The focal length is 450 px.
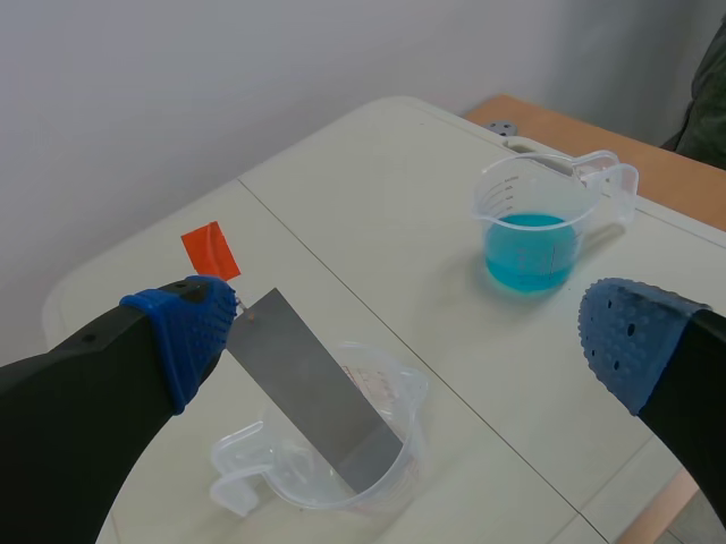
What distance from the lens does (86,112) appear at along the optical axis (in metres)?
0.57

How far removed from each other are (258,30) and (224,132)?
0.16m

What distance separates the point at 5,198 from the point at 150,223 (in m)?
0.18

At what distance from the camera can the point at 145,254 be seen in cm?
50.8

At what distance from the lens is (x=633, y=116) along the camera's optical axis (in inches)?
58.51

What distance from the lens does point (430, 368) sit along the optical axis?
342 mm

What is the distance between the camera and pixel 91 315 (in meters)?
0.46

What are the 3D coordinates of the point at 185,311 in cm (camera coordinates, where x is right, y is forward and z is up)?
(-3.8, 9.3, -0.6)

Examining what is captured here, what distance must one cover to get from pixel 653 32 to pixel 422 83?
90.3 cm

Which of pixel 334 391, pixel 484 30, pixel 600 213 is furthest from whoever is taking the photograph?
pixel 484 30

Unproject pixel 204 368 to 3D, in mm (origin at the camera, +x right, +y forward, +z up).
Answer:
(-37, 102, -20)

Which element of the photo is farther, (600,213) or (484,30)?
(484,30)

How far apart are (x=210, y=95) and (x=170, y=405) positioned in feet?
2.17

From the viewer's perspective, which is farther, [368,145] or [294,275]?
[368,145]

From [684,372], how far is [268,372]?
0.22 meters

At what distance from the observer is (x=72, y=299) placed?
1.582 ft

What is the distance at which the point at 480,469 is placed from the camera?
28.7 cm

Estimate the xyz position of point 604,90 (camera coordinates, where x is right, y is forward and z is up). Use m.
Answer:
(0.691, 1.287, 0.556)

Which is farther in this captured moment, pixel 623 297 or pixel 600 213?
pixel 600 213

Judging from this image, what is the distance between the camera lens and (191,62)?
61.4cm

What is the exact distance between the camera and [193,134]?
0.67 metres

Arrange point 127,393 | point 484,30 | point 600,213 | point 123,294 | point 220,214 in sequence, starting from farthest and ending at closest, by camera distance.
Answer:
point 484,30 > point 220,214 > point 123,294 > point 600,213 > point 127,393

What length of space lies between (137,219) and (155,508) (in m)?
0.49
